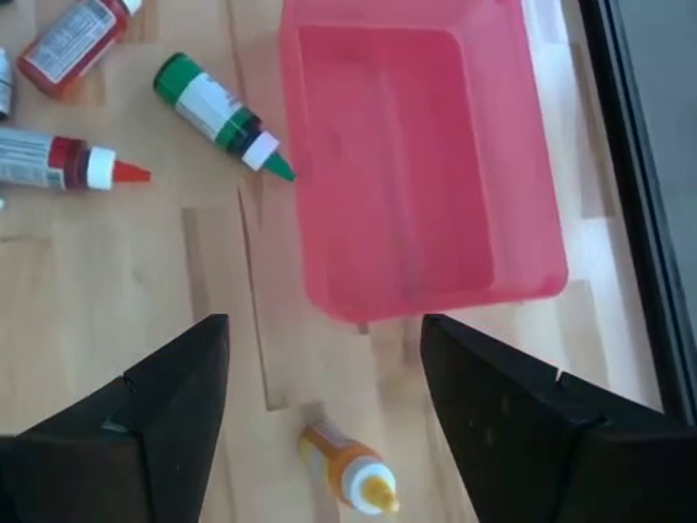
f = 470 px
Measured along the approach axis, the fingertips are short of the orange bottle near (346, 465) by 12 centimetres.
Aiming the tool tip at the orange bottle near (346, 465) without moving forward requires 2 centimetres to the right and 15 centimetres down.
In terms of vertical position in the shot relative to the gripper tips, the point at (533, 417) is further down.
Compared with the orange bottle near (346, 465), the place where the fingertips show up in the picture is higher.
